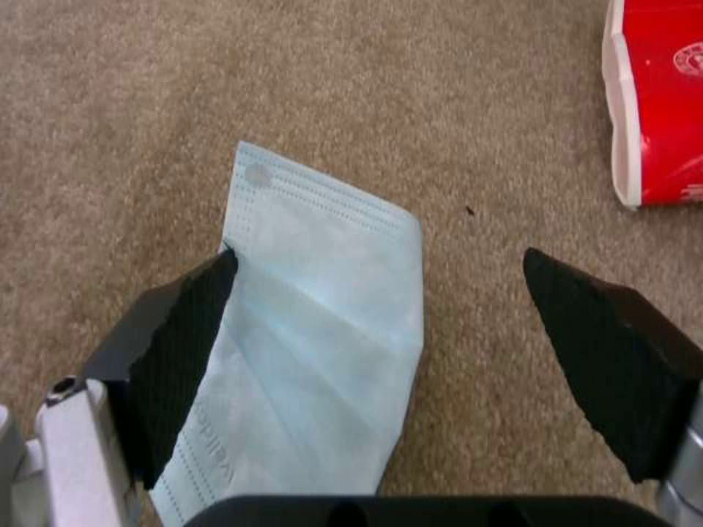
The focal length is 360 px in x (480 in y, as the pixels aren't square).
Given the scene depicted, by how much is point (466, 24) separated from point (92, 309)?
26.9 cm

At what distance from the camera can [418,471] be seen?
5.37 inches

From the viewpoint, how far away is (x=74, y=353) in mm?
141

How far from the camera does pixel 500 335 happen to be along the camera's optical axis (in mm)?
165

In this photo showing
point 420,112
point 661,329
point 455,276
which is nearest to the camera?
point 661,329

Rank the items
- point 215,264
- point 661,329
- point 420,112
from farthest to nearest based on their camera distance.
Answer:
1. point 420,112
2. point 215,264
3. point 661,329

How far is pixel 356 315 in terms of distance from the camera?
13.2 centimetres

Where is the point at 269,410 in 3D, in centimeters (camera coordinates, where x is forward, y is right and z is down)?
(12.6, -3.0, 4.0)

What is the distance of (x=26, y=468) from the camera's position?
0.067 metres

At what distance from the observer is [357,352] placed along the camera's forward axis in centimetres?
13.1

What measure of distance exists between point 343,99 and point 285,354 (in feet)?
0.441

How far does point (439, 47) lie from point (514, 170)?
89 mm

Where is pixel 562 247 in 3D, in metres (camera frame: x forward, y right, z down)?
(0.190, 0.111, -0.005)

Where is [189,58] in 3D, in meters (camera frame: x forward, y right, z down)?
(0.219, -0.101, -0.093)

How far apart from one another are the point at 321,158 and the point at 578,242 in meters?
0.144

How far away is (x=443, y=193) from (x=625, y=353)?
0.405 feet

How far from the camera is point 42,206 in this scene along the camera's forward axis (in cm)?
16.7

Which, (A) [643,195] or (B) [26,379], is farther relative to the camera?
(A) [643,195]

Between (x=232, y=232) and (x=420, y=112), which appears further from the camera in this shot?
(x=420, y=112)

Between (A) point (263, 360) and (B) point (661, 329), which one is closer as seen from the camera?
(B) point (661, 329)

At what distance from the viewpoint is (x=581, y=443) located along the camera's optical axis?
148 millimetres

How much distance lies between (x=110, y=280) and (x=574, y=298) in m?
0.177

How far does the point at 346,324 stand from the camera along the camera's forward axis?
13.1 cm
